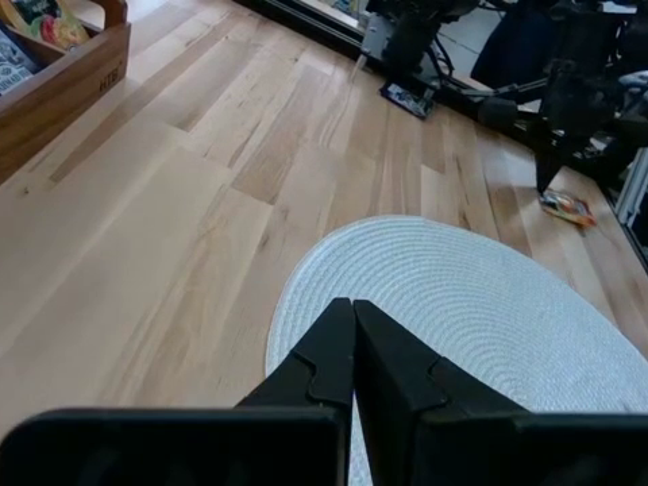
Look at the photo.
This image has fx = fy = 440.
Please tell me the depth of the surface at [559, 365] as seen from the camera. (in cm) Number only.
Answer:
34.9
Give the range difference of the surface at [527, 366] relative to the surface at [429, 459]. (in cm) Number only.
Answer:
27.8
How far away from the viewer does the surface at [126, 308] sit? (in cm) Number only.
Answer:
23.9
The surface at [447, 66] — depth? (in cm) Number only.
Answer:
65.7
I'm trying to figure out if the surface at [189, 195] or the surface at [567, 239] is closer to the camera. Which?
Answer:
surface at [189, 195]
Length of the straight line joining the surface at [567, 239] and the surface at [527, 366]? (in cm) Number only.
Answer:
24.1
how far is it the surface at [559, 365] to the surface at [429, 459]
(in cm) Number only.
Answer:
34.9
